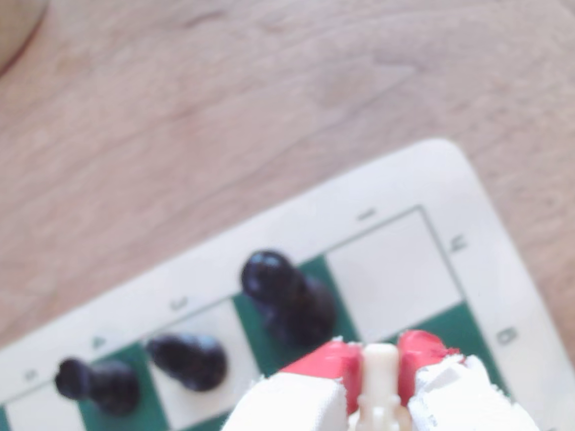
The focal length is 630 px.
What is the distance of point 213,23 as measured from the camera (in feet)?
0.896

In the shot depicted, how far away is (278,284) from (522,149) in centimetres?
11.3

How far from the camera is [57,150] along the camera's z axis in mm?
268

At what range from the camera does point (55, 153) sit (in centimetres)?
26.8

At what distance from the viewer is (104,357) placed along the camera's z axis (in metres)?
0.227

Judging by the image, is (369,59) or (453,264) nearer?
(453,264)

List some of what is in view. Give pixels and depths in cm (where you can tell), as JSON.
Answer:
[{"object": "wooden table", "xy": [303, 72], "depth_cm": 25.3}, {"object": "cream-white knight", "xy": [379, 397]}]

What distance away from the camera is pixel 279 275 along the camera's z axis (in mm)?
167

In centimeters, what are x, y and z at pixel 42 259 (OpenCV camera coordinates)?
(-10.7, 1.9, 25.0)

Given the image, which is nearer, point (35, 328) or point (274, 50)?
point (35, 328)

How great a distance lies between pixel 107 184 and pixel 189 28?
0.270 feet

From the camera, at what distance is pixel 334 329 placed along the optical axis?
0.213 meters

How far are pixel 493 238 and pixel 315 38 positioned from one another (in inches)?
4.49

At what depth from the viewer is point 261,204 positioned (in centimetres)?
23.6

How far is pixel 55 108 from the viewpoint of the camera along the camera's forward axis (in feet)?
0.910

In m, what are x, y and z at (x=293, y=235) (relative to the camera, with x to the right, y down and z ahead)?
(0.002, 0.007, 0.228)

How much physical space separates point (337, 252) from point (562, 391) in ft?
0.310

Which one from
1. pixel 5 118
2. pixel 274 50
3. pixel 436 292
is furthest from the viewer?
pixel 5 118
